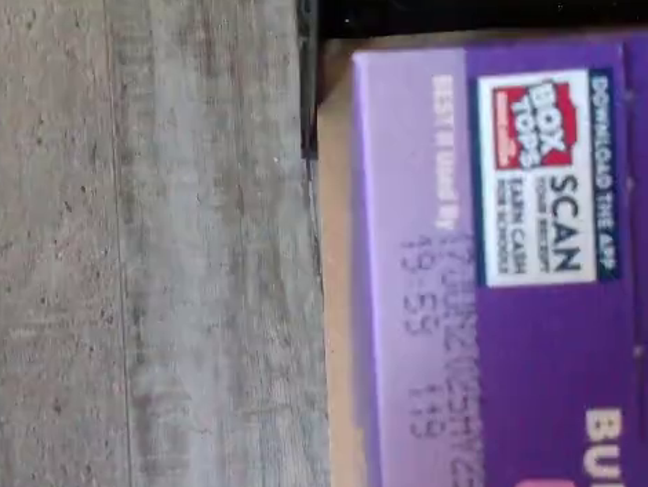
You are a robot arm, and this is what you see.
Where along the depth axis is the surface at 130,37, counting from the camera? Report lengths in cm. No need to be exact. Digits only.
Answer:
38
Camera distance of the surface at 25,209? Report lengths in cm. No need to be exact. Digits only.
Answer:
37
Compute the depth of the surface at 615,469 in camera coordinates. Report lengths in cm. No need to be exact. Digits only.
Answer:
10
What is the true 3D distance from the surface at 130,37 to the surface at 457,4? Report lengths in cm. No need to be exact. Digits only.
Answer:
17
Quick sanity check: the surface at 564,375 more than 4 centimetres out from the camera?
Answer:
Yep
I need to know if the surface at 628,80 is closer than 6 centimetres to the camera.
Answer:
Nope
